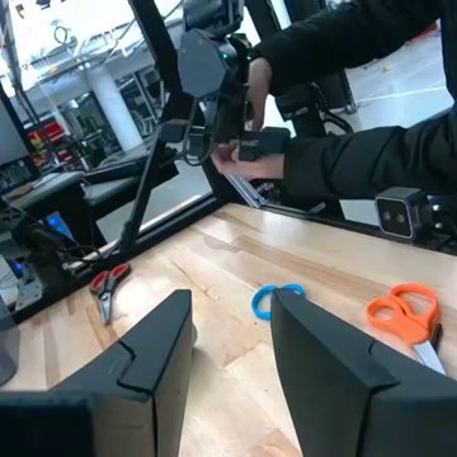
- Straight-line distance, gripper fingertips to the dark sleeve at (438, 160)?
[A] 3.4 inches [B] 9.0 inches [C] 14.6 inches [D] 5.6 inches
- [C] 14.6 inches
